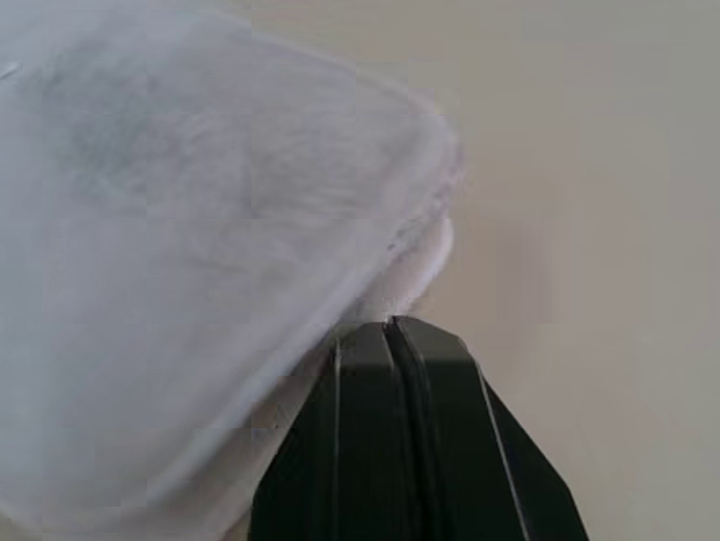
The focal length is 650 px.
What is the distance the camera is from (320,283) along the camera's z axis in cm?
8.5

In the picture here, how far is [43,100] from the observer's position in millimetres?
110

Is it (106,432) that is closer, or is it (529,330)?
(106,432)

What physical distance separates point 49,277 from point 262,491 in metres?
0.05

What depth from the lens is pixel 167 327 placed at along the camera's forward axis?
0.275ft

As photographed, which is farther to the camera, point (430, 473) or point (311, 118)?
point (311, 118)

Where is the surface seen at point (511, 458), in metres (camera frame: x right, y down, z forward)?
(0.015, 0.018, 0.062)

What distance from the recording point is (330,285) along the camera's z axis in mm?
85

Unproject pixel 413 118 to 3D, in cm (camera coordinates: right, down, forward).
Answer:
(0.8, -2.4, 10.2)

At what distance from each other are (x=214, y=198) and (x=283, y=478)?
0.05 m

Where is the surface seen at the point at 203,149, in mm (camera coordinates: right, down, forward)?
(-24, -19, 99)

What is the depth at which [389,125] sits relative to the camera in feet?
0.33

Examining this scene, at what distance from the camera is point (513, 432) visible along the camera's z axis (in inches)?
2.58

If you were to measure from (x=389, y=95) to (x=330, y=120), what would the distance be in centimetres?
1.2

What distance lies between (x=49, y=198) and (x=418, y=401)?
0.07 m

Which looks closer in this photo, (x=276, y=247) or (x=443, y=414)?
(x=443, y=414)

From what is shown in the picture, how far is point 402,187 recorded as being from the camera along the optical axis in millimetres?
94

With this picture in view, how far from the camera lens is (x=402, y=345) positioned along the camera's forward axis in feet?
0.25

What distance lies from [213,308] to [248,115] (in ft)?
0.11

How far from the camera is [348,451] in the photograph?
61 millimetres
